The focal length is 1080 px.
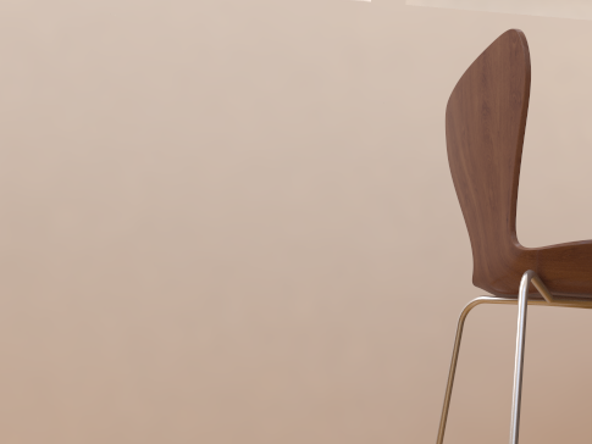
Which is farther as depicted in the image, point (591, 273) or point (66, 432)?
point (66, 432)

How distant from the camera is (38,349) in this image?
240 centimetres

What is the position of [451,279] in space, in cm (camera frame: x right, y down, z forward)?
(36, 14, 256)

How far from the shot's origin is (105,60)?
2.57 meters

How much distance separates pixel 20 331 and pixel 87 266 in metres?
0.21

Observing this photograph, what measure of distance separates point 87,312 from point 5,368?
8.8 inches

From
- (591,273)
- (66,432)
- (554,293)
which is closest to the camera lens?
(591,273)

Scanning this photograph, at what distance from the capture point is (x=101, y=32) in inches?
102

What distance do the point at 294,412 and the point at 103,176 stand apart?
705mm

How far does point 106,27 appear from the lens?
259 centimetres

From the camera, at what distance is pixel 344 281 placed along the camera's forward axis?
99.6 inches

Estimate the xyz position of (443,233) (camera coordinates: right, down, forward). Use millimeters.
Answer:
(346, 29, 2586)

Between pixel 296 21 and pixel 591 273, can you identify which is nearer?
pixel 591 273

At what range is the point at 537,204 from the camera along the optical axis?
2.63m

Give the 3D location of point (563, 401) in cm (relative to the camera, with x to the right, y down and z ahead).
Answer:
(62, 42, 253)

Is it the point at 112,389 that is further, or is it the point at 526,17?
the point at 526,17

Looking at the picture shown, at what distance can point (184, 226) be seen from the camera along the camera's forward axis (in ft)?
8.23

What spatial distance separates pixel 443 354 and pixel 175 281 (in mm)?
643

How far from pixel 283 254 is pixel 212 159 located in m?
0.28

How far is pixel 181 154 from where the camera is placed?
2.54 m

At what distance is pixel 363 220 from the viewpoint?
257 cm

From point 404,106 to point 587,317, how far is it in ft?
2.16

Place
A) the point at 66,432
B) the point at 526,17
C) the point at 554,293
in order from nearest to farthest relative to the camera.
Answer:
the point at 554,293
the point at 66,432
the point at 526,17
